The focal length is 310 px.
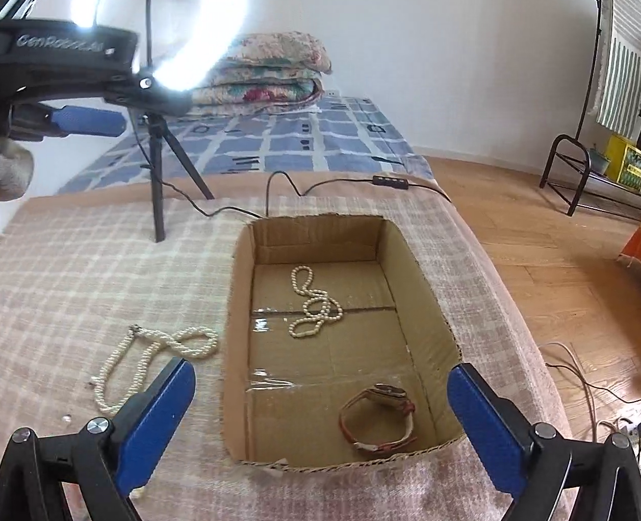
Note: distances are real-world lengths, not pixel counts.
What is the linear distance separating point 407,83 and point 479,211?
2.578 ft

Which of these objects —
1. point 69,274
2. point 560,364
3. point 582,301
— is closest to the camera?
point 69,274

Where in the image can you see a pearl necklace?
(313, 308)

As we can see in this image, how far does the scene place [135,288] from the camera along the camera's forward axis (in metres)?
0.349

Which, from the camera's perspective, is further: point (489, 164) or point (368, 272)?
point (489, 164)

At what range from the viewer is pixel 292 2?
1.142m

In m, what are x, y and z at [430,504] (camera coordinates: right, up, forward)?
(0.086, -0.188, 0.178)

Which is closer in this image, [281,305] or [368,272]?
[281,305]

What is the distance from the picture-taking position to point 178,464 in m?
0.197

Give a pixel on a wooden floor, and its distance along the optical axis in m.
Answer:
[545, 242], 1.071 m

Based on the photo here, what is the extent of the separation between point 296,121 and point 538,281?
3.258 feet

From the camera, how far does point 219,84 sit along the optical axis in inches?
39.30

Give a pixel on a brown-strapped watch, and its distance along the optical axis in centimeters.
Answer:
(379, 418), 23.0 centimeters

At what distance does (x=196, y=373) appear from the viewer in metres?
0.265

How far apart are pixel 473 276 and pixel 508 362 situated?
0.130 meters

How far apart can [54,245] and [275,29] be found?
1.403 metres

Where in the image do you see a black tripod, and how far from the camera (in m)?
(157,160), 0.410 m

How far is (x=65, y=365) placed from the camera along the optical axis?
0.248m

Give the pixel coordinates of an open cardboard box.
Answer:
[422, 273]

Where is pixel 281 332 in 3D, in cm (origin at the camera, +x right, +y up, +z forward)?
(-3.9, -7.1, 30.3)

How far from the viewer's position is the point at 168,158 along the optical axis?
2.356ft

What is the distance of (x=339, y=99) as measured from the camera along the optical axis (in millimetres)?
1389
